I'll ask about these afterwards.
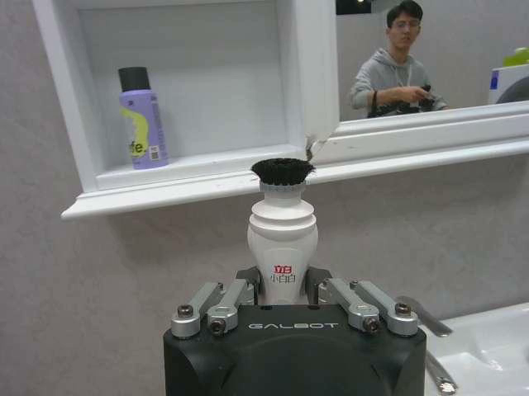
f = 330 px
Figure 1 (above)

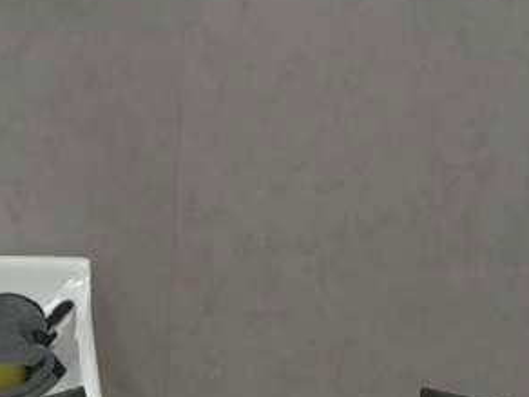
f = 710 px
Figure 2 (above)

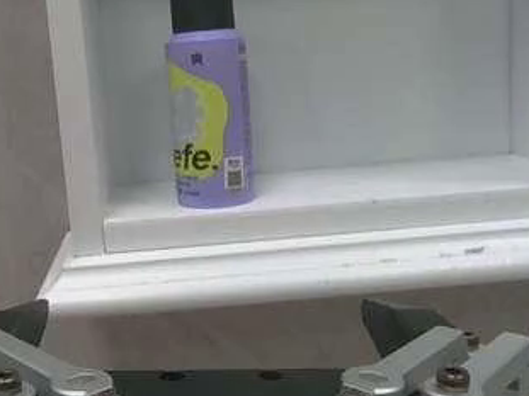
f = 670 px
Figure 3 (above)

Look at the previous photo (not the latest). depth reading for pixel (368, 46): 767 millimeters
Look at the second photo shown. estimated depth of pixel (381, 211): 796 millimeters
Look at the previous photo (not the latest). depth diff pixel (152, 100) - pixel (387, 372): -113 millimeters
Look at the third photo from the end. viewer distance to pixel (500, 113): 436 millimeters
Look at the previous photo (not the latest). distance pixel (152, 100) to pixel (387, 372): 409 millimeters
